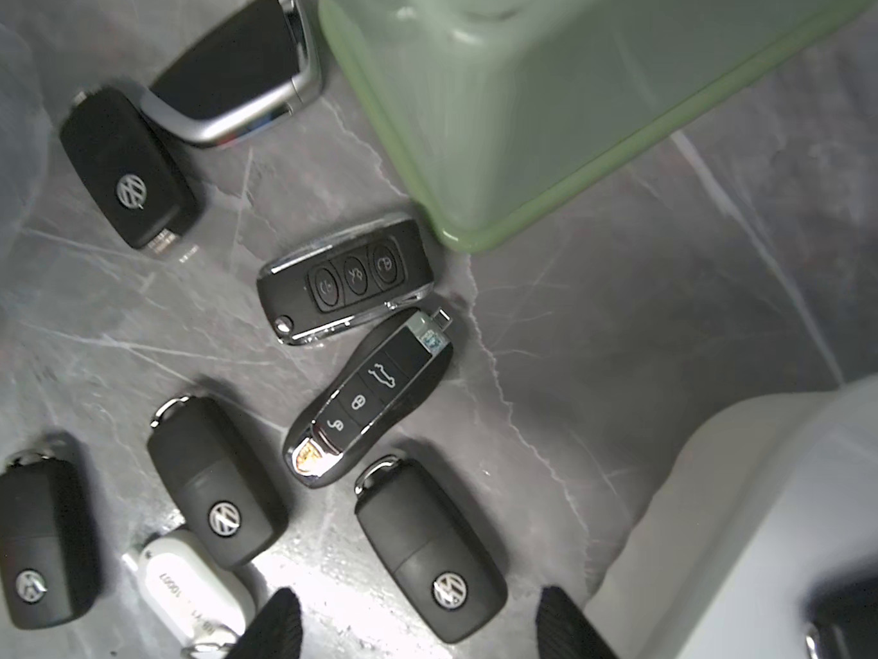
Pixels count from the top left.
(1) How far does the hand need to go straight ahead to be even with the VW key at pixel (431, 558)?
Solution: approximately 53 mm
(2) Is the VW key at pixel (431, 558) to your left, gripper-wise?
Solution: no
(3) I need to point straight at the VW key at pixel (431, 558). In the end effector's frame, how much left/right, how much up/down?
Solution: right: 10 mm, down: 45 mm
